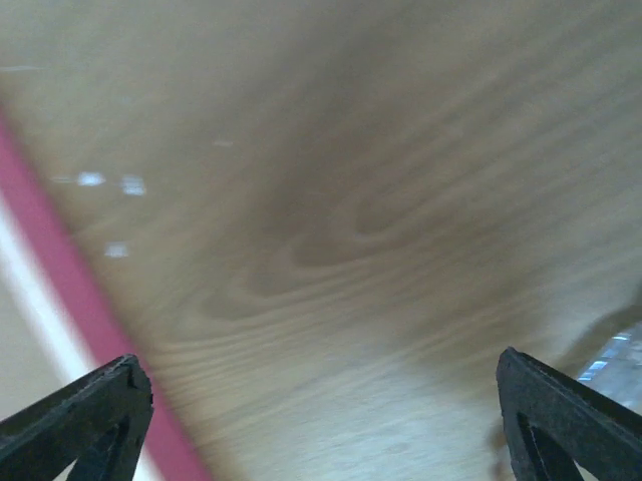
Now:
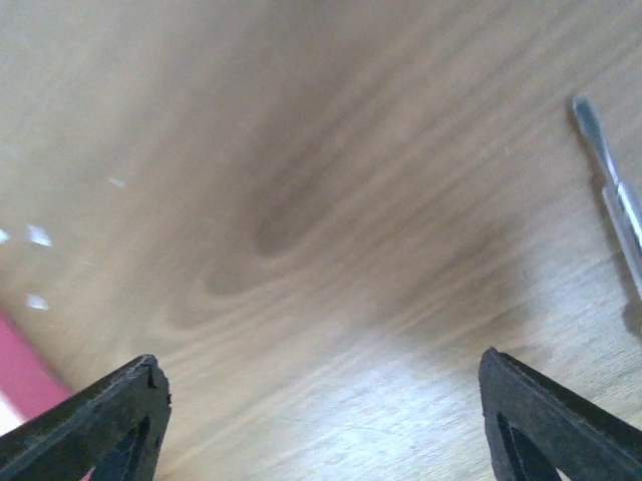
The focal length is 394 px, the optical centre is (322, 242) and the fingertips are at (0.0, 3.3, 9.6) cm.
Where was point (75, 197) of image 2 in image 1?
[181, 153]
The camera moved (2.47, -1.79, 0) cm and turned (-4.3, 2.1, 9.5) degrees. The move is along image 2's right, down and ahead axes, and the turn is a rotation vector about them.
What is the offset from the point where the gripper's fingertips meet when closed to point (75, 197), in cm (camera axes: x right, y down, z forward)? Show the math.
In image 1: (181, 153)
Lens distortion: small
Corrected for the turn = (181, 153) rotated by (4.3, -2.1, -9.5) degrees = (146, 147)
Shift in x = 146 - 75 = 71 px
Pixels from centre = 146 - 322 = -176 px
Depth = (focal length * move right - pixels from centre * move ahead) / shift = (394 * 2.47 - (-176) * 0) / 71 = (973.18 - 0) / 71 = 973.18 / 71 = 13.7 cm
Right of the camera = (x - centre x) * depth / focal length = (75 - 322) * 13.7 / 394 = -8.6 cm
Down from the camera = (y - centre y) * depth / focal length = (197 - 242) * 13.7 / 394 = -1.6 cm
From the fingertips = (right, down, depth) - fingertips = (-8.6, -1.6, 13.7) - (0.0, 3.3, 9.6) = (-8.6, -4.9, 4.1) cm
Would closing now pinch that exact spot? no
